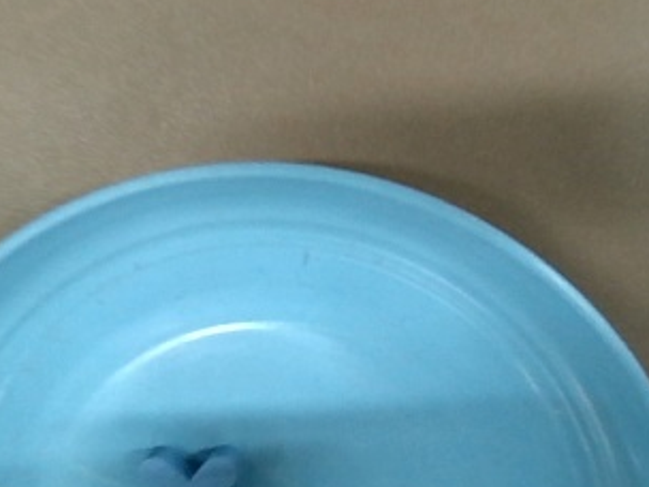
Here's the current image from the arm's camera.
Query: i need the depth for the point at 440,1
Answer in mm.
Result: 199 mm
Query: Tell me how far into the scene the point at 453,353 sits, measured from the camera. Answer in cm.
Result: 20.0 cm
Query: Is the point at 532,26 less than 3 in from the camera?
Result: no
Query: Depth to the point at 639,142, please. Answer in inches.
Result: 7.9 in
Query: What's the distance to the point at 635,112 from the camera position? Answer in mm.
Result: 201 mm
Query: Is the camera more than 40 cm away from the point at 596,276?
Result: no
